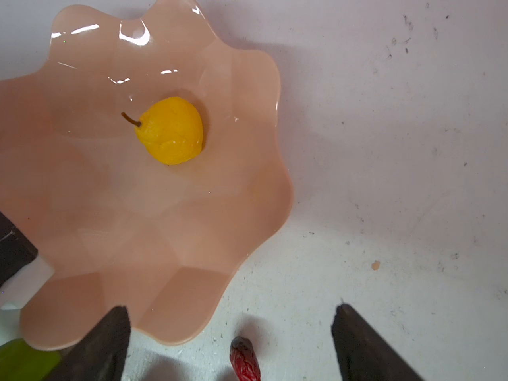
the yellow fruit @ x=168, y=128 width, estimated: 5.1 centimetres
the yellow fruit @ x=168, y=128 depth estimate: 20.6 centimetres
